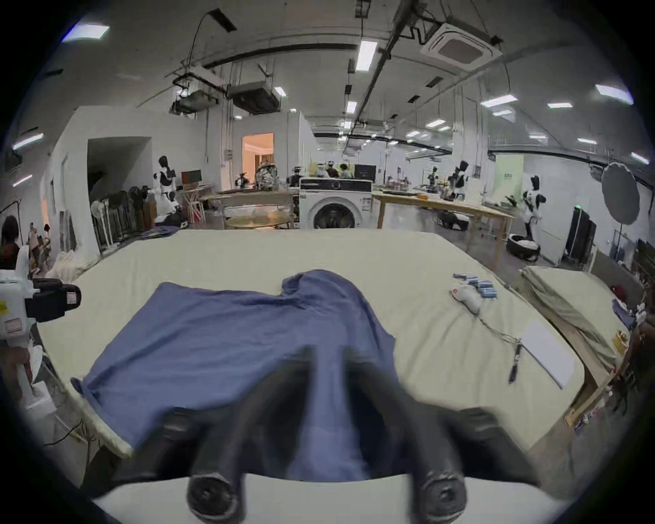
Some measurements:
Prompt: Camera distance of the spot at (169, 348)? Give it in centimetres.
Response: approximately 30.2 centimetres

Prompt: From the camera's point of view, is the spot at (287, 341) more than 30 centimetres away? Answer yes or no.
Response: yes

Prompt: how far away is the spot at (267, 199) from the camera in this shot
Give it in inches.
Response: approximately 63.7 inches

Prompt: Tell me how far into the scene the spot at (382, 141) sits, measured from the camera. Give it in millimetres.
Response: approximately 7198 millimetres

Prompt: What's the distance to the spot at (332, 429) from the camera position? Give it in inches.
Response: approximately 8.3 inches

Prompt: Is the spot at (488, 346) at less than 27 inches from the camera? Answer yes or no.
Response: yes

